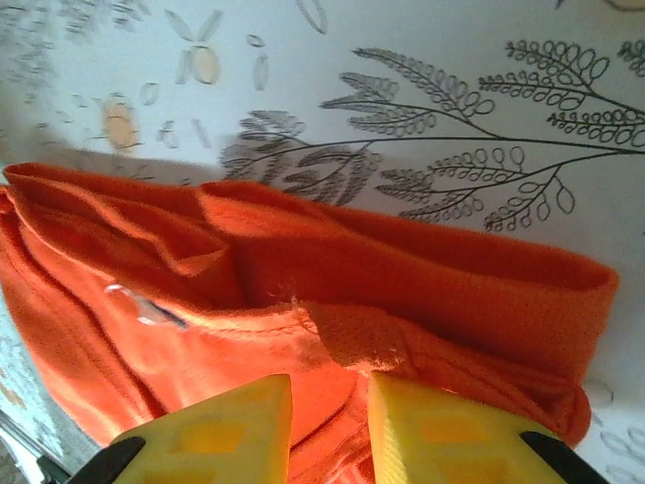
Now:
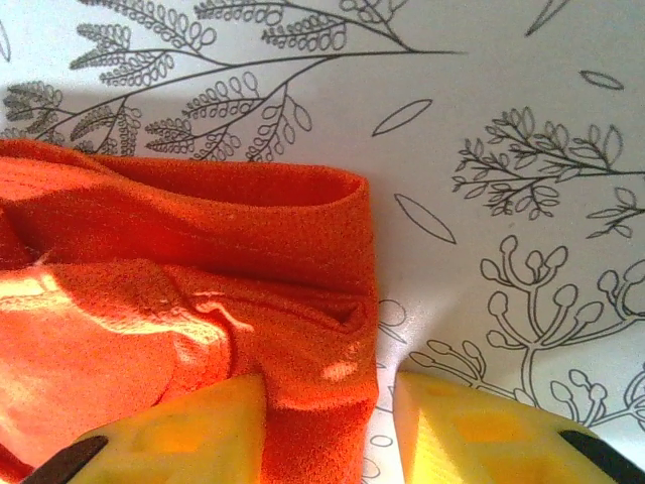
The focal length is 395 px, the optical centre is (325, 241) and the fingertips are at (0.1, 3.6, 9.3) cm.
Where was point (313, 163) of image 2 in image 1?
[564, 246]
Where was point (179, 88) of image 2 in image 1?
[433, 145]
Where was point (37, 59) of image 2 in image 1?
[290, 94]
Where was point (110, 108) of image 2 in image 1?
[349, 148]
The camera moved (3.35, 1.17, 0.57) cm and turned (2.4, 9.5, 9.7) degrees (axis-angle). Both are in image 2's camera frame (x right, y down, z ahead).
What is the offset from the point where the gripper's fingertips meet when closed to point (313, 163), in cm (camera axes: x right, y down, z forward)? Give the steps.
Same point in image 1: (564, 246)
Lens distortion: small
Corrected for the turn = (564, 246) rotated by (-2.4, -9.5, -9.7) degrees = (481, 230)
Parallax in x = 481 - 313 = 168 px
Pixels from centre = 481 - 325 = 156 px
Depth = (focal length * move right - pixels from centre * move ahead) / parallax = (395 * 3.35 - 156 * 0.57) / 168 = (1323.25 - 88.92) / 168 = 1234.33 / 168 = 7.3 cm
Right of the camera = (x - centre x) * depth / focal length = (313 - 325) * 7.3 / 395 = -0.2 cm
Down from the camera = (y - centre y) * depth / focal length = (163 - 241) * 7.3 / 395 = -1.4 cm
Offset = (right, down, depth) - fingertips = (-0.2, -1.4, 7.3) - (0.1, 3.6, 9.3) = (-0.3, -5.0, -2.0) cm
If I closed now, would that point be between the fingertips? no
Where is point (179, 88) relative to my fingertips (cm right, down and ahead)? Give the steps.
Same point in image 1: (433, 145)
Lens distortion: small
Corrected for the turn = (433, 145) rotated by (-2.4, -9.5, -9.7) degrees = (349, 154)
Parallax in x = 349 - 179 = 170 px
Pixels from centre = 349 - 325 = 24 px
Depth = (focal length * move right - pixels from centre * move ahead) / parallax = (395 * 3.35 - 24 * 0.57) / 170 = (1323.25 - 13.68) / 170 = 1309.57 / 170 = 7.7 cm
Right of the camera = (x - centre x) * depth / focal length = (179 - 325) * 7.7 / 395 = -2.8 cm
Down from the camera = (y - centre y) * depth / focal length = (88 - 241) * 7.7 / 395 = -3.0 cm
Offset = (right, down, depth) - fingertips = (-2.8, -3.0, 7.7) - (0.1, 3.6, 9.3) = (-2.9, -6.6, -1.6) cm
If I closed now, would that point be between the fingertips? no
